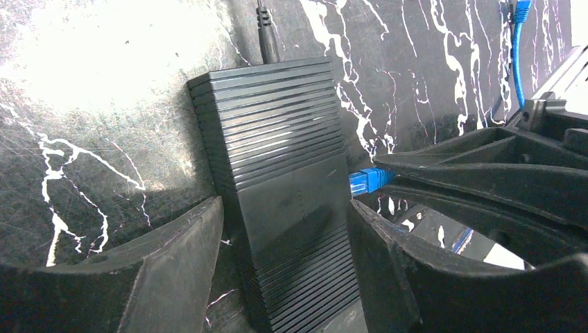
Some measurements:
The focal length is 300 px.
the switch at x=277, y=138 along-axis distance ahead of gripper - 0.018 m
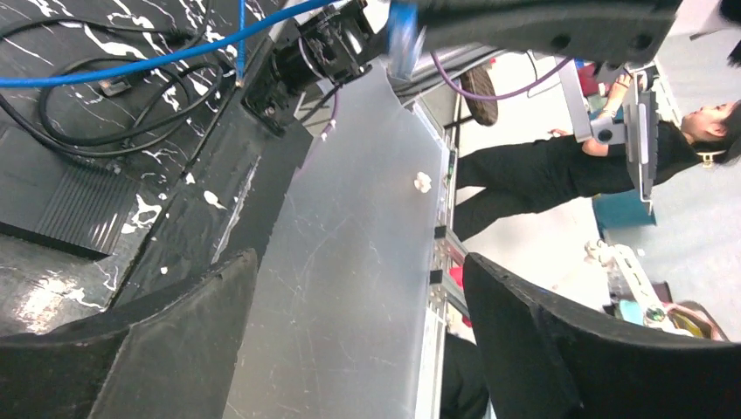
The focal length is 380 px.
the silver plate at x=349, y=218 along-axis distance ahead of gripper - 0.288 m
